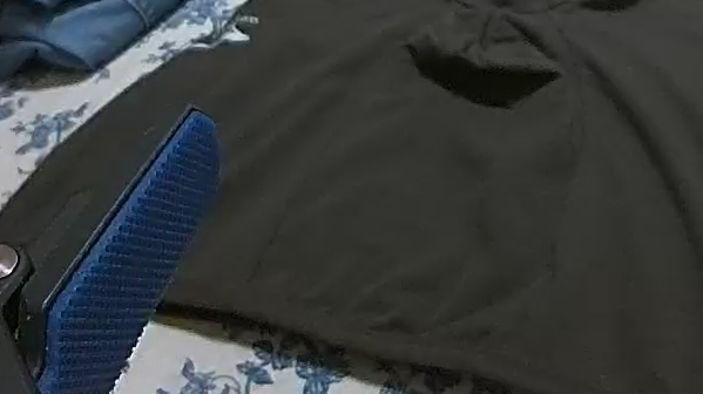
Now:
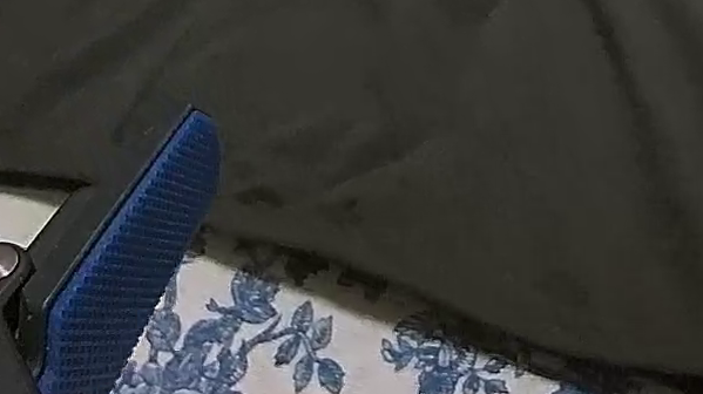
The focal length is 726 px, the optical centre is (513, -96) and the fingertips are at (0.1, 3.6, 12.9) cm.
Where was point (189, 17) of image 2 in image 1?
[303, 168]
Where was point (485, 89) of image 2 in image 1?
[577, 237]
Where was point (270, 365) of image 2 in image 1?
out of view
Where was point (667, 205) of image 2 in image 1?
out of view
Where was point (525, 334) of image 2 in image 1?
out of view
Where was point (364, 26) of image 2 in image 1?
[466, 181]
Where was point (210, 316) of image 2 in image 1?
out of view
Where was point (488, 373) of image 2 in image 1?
out of view
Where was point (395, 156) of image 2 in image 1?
[508, 293]
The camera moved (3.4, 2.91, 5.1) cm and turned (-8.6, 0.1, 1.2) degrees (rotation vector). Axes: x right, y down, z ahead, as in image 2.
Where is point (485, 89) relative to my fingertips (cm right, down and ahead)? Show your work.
Same point in image 1: (577, 237)
Lens distortion: too large to triangulate
Estimated depth ≈ 20.7 cm
Right of the camera = (x − centre x) × depth / focal length = (485 − 513) × 20.7 / 726 = -0.8 cm
Down from the camera = (y − centre y) × depth / focal length = (89 − (-96)) × 20.7 / 726 = 5.3 cm
From the fingertips = (right, down, depth) − fingertips = (-0.8, 5.3, 20.7) − (0.1, 3.6, 12.9) = (-0.9, 1.7, 7.8) cm
Between the fingers? no
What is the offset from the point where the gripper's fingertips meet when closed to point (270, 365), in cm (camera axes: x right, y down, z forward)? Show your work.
Same point in image 1: out of view, so can't triangulate
Estimated depth ≈ 14.3 cm
Right of the camera ≈ -5.9 cm
Down from the camera ≈ 11.2 cm
From the fingertips = (right, down, depth) − fingertips = (-5.9, 11.2, 14.3) − (0.1, 3.6, 12.9) = (-6.0, 7.6, 1.4) cm
Between the fingers? no
